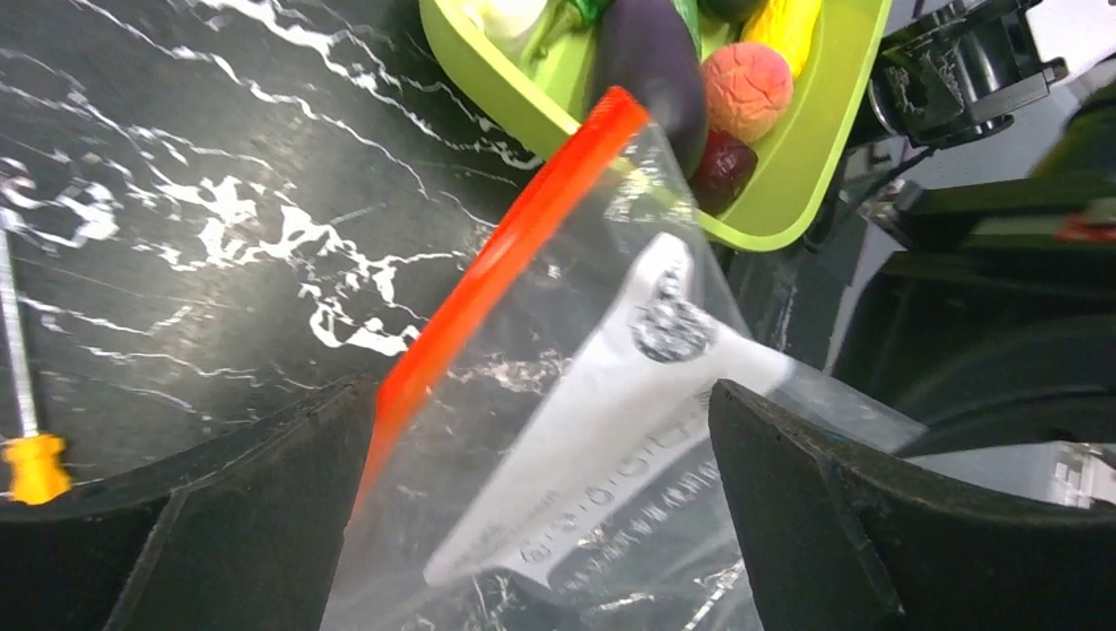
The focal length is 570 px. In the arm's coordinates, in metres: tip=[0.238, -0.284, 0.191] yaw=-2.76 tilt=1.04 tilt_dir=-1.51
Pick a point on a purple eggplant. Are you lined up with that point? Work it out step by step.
Purple eggplant: pixel (649, 65)
Going straight down, the gripper lands at: (528, 387)
Error right in the picture ≈ 0.122 m
Error up in the picture ≈ 0.172 m
Picture right, in the arm's axes = (cos(yaw), sin(yaw)) = (cos(-2.76), sin(-2.76)) = (-0.928, -0.372)
Picture up, in the arm's axes = (-sin(yaw), cos(yaw)) = (0.372, -0.928)
Move = error right × picture right + error up × picture up = 0.122 × (-0.928, -0.372) + 0.172 × (0.372, -0.928) = (-0.049, -0.205) m
New position = tip + move = (0.238, -0.284) + (-0.049, -0.205) = (0.189, -0.489) m
Length of the move = √((-0.049)² + (-0.205)²) = 0.211 m
Lined up (within 0.02 m)? 0.211 ≥ 0.02, so no
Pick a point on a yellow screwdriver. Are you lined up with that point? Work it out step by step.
Yellow screwdriver: pixel (33, 452)
Going straight down, the gripper lands at: (528, 387)
Error right in the picture ≈ -0.143 m
Error up in the picture ≈ -0.029 m
Picture right, in the arm's axes = (cos(yaw), sin(yaw)) = (cos(-2.76), sin(-2.76)) = (-0.928, -0.372)
Picture up, in the arm's axes = (-sin(yaw), cos(yaw)) = (0.372, -0.928)
Move = error right × picture right + error up × picture up = -0.143 × (-0.928, -0.372) + (-0.029) × (0.372, -0.928) = (0.122, 0.080) m
New position = tip + move = (0.238, -0.284) + (0.122, 0.080) = (0.360, -0.204) m
Length of the move = √(0.122² + 0.080²) = 0.146 m
Lined up (within 0.02 m)? 0.146 ≥ 0.02, so no
